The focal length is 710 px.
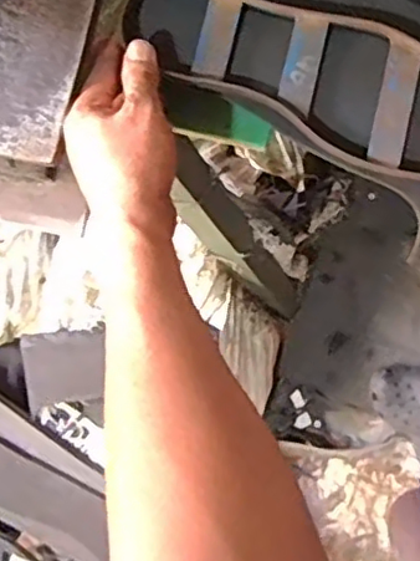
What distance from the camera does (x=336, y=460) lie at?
125.3cm

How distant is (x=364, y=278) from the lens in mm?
1278

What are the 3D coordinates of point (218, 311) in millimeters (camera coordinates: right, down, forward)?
(15, 40, 1076)

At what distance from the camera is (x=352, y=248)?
1274 millimetres

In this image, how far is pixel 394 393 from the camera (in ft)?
3.969

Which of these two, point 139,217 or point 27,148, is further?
point 27,148

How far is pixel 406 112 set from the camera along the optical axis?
0.477 metres

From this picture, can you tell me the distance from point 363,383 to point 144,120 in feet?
3.034

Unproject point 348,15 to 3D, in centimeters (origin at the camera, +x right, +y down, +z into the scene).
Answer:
(9.6, -18.5, 47.1)

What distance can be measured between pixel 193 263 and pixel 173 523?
716 mm

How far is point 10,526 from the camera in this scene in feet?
4.192

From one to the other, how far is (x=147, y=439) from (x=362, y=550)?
100.7cm

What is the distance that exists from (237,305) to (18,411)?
34.2 centimetres

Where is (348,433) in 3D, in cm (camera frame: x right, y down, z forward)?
(23.7, 25.0, 125.7)

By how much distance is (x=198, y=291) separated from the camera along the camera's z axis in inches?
41.25

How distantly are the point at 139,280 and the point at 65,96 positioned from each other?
149mm

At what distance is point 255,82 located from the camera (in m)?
0.490

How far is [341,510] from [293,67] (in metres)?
0.941

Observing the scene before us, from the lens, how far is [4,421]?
115.1cm
